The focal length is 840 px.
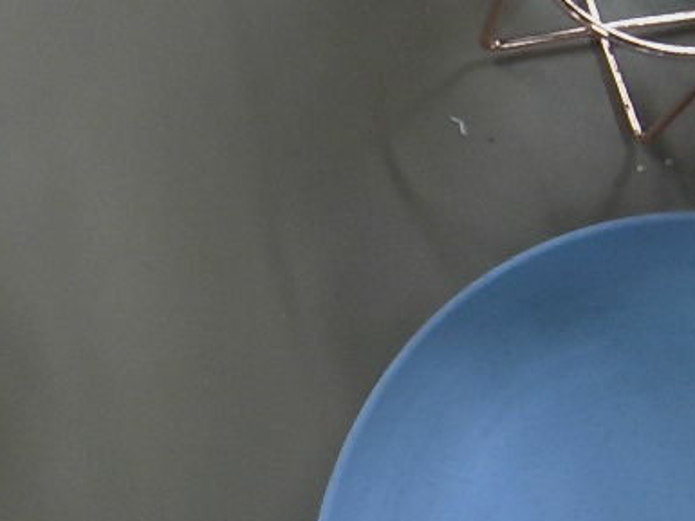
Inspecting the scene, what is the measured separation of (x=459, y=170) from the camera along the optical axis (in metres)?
0.277

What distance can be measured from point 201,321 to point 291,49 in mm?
100

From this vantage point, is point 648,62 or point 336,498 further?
point 648,62

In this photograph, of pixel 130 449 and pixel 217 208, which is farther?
pixel 217 208

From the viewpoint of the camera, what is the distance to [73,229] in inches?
10.38

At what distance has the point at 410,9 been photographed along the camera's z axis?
295 millimetres

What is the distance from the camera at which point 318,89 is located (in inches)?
11.15

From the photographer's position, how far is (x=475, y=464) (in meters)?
0.246

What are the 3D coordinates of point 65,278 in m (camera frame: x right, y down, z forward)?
(-0.087, 0.006, 0.259)

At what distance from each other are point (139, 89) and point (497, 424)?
0.158m

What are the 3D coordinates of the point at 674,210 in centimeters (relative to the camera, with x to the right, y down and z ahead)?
(10.7, -1.7, 27.8)

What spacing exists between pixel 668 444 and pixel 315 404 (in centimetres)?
10.6

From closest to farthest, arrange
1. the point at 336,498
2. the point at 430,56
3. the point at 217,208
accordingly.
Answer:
the point at 336,498
the point at 217,208
the point at 430,56

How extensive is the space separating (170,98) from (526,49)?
0.123 m

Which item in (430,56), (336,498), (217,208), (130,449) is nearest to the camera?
(336,498)

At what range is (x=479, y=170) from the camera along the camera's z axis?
0.278 metres

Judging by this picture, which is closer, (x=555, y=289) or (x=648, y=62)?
(x=555, y=289)

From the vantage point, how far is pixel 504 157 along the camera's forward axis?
0.279 m

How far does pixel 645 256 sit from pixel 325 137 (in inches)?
4.21

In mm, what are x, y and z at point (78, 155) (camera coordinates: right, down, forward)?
(-88, -34, 271)

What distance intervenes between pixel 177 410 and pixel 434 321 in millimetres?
81

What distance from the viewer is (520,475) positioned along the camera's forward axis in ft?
0.811

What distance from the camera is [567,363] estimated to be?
0.258 m
